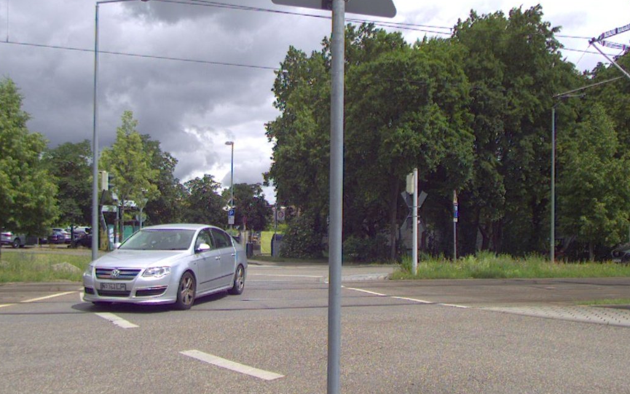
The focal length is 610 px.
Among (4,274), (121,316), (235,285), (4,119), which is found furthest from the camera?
(4,119)

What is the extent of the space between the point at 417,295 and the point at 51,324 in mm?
7224

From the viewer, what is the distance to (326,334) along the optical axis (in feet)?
25.2

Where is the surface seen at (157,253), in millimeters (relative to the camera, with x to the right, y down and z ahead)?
(-2734, 943, 10230)

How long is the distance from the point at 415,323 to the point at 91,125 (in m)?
13.1

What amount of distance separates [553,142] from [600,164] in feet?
13.2

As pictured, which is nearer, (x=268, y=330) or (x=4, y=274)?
(x=268, y=330)

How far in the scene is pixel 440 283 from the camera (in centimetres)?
1538

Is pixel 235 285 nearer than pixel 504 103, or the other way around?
pixel 235 285

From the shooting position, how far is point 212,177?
78.0m

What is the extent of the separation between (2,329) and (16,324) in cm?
33

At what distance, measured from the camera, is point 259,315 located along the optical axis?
909cm

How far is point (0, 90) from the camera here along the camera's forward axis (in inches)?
1104

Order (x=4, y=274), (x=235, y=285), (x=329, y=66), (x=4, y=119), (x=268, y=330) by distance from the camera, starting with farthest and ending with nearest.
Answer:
(x=4, y=119) > (x=4, y=274) > (x=235, y=285) > (x=268, y=330) > (x=329, y=66)

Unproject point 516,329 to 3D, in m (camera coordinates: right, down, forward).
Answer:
(2.83, 1.82, 8.86)

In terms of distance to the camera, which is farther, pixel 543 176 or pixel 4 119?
pixel 543 176

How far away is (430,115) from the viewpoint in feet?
112

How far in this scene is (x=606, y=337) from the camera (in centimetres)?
847

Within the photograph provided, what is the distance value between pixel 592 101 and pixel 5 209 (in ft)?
104

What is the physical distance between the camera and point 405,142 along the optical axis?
3292 centimetres

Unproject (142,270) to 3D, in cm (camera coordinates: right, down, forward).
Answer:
(-288, 117, 977)

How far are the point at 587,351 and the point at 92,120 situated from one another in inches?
602

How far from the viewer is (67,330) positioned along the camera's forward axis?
7.41 m
